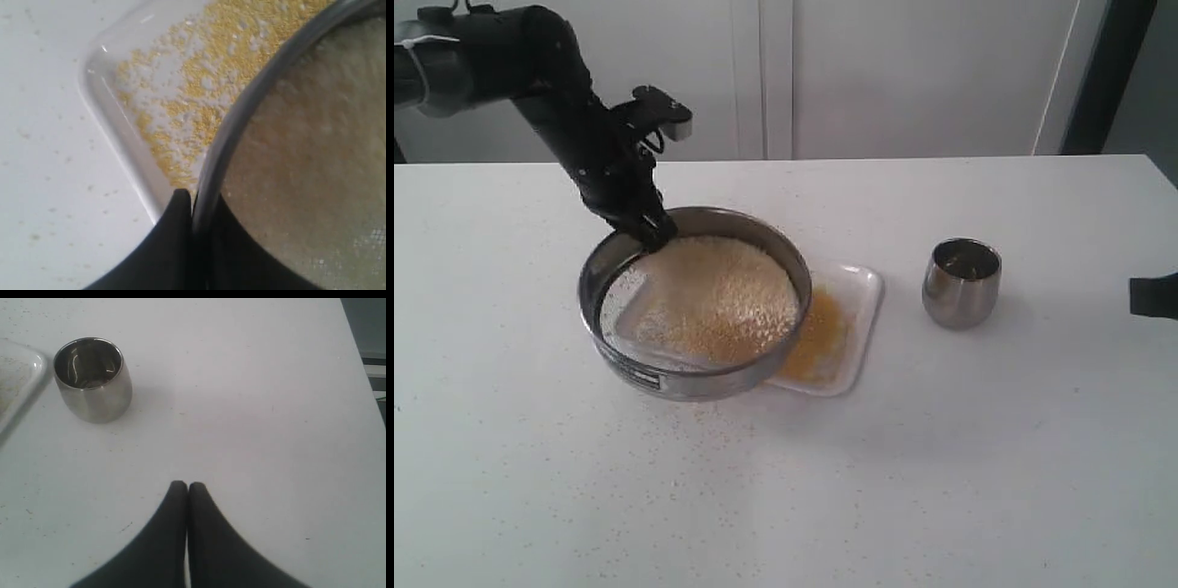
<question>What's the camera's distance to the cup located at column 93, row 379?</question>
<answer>39.5 centimetres</answer>
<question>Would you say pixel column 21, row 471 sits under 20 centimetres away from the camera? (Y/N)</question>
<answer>N</answer>
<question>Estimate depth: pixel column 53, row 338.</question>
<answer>46.2 centimetres</answer>
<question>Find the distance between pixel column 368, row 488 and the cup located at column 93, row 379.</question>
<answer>36.7 centimetres</answer>
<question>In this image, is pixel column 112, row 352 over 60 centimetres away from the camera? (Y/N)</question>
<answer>N</answer>
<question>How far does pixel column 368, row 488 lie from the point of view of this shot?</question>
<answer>35.2 centimetres</answer>
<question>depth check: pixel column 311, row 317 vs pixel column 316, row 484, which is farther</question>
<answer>pixel column 311, row 317</answer>
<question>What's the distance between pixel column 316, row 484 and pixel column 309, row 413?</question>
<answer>10.4 centimetres</answer>
